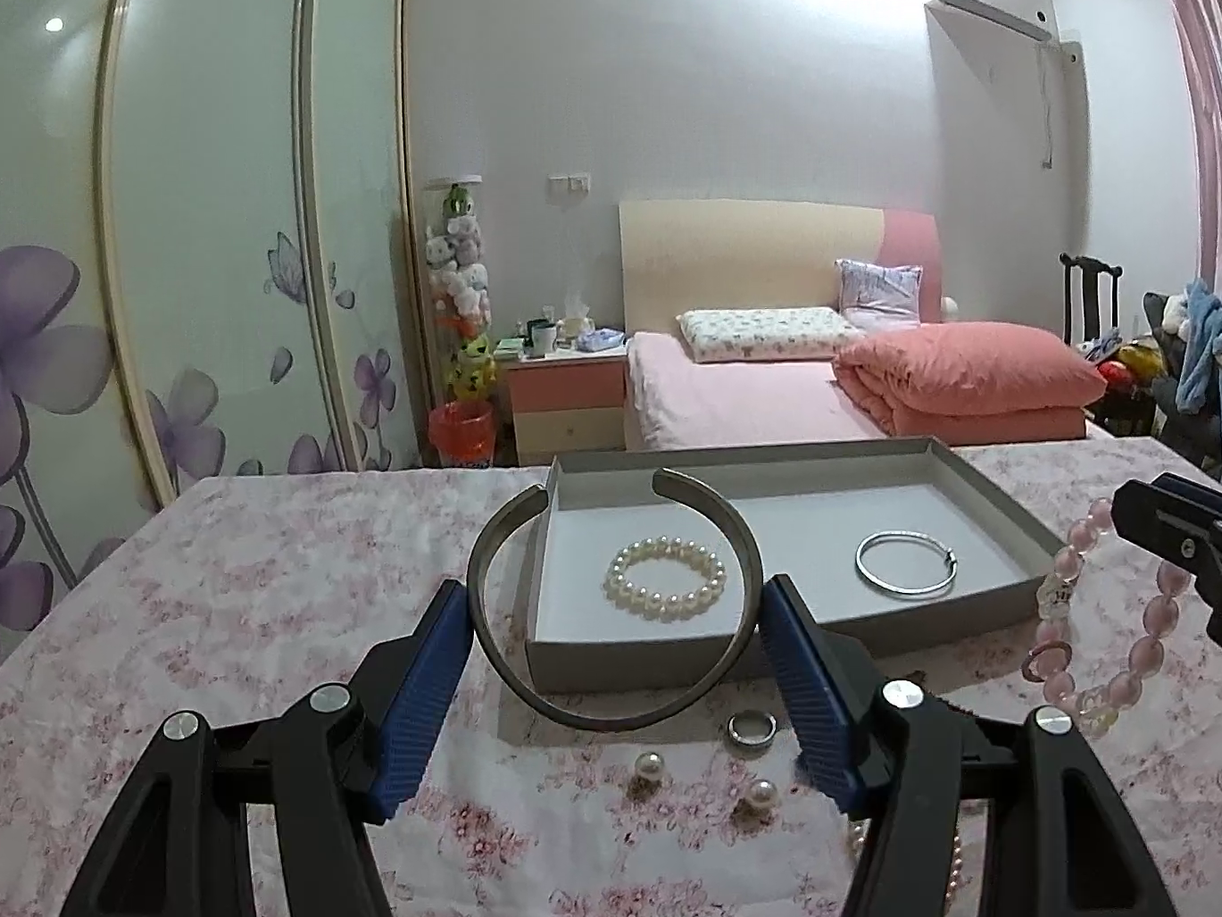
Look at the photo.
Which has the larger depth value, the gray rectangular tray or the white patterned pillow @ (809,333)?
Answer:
white patterned pillow
